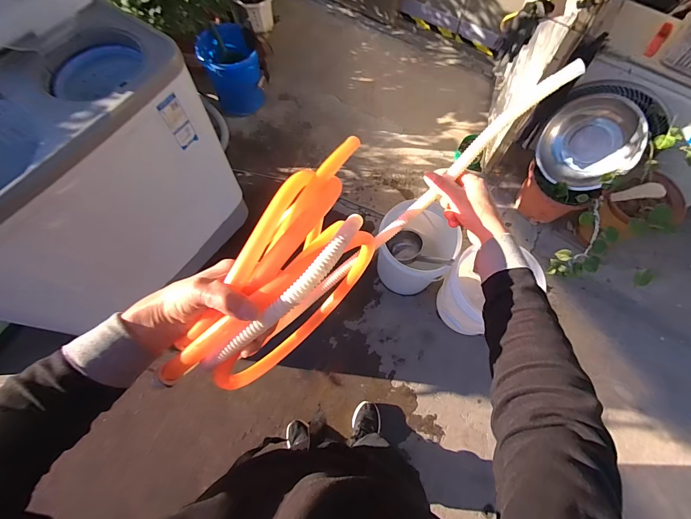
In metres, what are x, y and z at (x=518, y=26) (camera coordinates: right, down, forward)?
(0.520, -0.701, 1.021)

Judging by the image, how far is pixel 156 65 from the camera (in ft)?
2.85

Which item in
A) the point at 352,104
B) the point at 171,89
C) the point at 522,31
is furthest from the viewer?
the point at 352,104

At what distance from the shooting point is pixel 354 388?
140.8 cm

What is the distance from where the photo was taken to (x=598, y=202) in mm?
1355

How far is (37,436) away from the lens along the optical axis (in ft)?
0.99

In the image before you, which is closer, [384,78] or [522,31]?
[522,31]

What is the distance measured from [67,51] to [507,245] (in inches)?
49.16

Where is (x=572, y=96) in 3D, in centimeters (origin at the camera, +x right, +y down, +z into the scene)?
(89.3, -64.0, 133.4)

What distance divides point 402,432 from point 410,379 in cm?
20.1

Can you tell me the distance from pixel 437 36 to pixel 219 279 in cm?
229.4

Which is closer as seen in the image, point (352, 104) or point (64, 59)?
point (64, 59)

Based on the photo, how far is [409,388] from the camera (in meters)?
1.41

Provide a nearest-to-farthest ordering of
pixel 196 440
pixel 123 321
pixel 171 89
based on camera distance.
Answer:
pixel 123 321
pixel 171 89
pixel 196 440

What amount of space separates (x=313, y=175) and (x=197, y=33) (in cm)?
177.7

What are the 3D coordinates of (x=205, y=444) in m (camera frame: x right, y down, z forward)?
(-0.534, 0.703, 1.292)

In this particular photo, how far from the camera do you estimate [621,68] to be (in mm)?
1247

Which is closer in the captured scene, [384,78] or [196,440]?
[196,440]

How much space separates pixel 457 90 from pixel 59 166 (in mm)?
1871

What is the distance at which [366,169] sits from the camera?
1789 millimetres

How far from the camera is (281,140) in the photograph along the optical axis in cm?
179.2

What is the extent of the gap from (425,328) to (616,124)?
1.10 m

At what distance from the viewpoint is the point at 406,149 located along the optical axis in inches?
73.46
